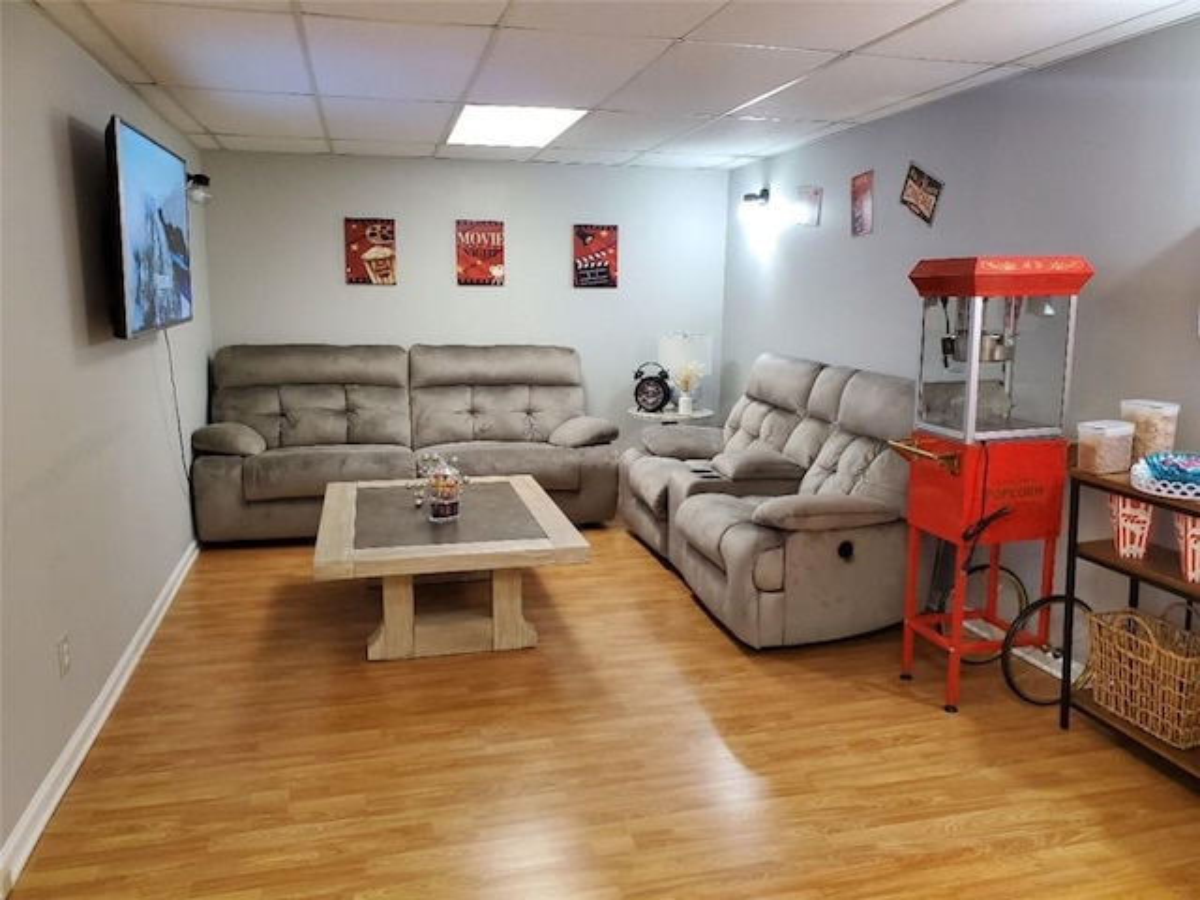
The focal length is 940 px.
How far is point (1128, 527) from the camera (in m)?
2.86
